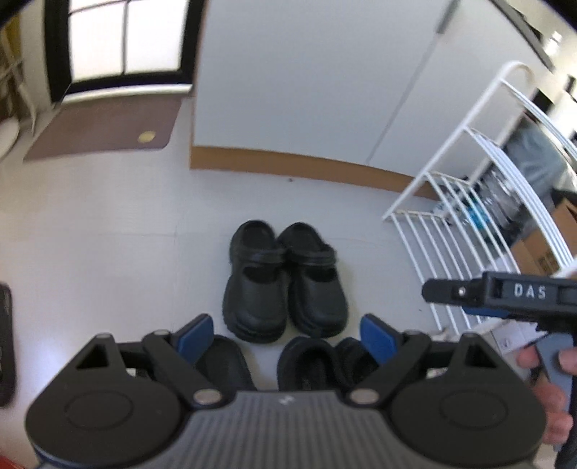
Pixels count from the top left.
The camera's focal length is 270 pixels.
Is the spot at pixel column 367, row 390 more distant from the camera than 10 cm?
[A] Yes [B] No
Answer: [B]
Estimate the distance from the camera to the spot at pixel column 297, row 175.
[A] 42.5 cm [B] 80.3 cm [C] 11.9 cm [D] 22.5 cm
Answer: [B]
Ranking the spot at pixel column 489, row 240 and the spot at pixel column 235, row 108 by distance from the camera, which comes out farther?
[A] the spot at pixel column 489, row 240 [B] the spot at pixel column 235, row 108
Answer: [A]
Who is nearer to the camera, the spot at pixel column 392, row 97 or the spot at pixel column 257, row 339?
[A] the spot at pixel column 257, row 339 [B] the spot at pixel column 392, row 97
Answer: [A]
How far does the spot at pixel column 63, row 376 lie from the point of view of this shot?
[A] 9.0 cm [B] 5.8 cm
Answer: [B]
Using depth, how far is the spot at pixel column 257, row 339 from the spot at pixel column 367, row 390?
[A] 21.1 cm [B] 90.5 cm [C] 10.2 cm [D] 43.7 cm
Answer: [D]
